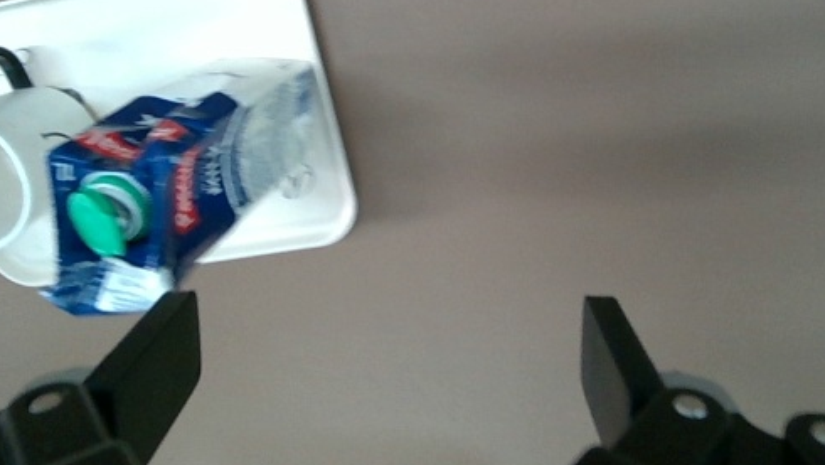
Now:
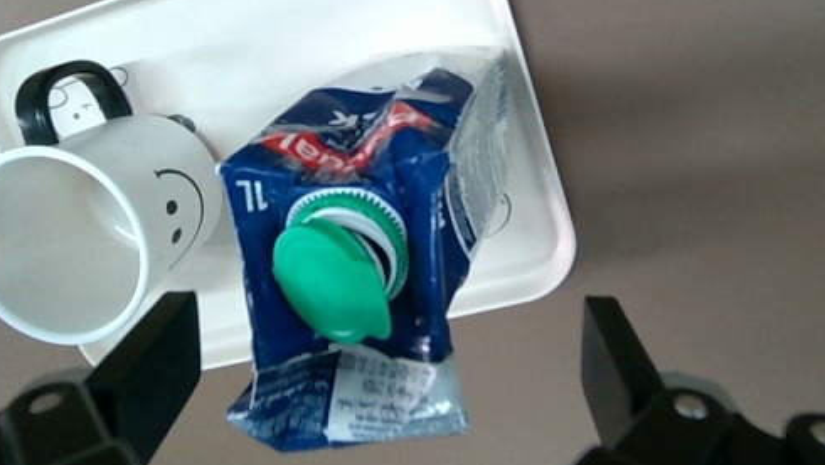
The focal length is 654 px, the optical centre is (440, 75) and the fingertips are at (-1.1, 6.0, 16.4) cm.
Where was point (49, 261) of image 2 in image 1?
out of view
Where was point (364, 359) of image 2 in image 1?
[120, 267]
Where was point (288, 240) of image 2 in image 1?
[72, 199]
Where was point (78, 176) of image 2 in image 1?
out of view
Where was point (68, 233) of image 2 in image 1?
out of view
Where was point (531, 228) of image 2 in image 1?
[327, 193]
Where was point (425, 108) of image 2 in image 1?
[186, 123]
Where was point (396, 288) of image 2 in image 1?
[136, 230]
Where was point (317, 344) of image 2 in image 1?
[95, 257]
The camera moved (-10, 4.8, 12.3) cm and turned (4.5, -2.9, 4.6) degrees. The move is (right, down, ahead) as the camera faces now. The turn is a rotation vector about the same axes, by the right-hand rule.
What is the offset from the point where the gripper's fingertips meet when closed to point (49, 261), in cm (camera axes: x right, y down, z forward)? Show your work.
In image 1: out of view, so can't triangulate
Depth ~ 32.6 cm
Right of the camera ~ -19.7 cm
Down from the camera ~ 9.4 cm
Offset = (right, down, depth) - fingertips = (-19.7, 9.4, 32.6) - (-1.1, 6.0, 16.4) = (-18.6, 3.4, 16.2) cm
Between the fingers? no
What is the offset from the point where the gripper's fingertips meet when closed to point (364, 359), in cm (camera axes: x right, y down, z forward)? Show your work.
In image 1: (120, 267)
Lens distortion: small
Without the rotation = (120, 267) rotated by (-4.5, 2.9, -4.6) degrees = (170, 343)
Disparity in x = 170 - 364 = -194 px
Pixels from centre = 170 - 440 = -270 px
Depth = (focal length * move right - pixels from centre * move ahead) / disparity = (654 * (-10) - (-270) * 12.3) / (-194) = (-6540 - (-3321)) / (-194) = -3219 / (-194) = 16.6 cm
Right of the camera = (x - centre x) * depth / focal length = (364 - 440) * 16.6 / 654 = -1.9 cm
Down from the camera = (y - centre y) * depth / focal length = (359 - 75) * 16.6 / 654 = 7.2 cm
Offset = (right, down, depth) - fingertips = (-1.9, 7.2, 16.6) - (-1.1, 6.0, 16.4) = (-0.8, 1.2, 0.2) cm
Between the fingers? maybe
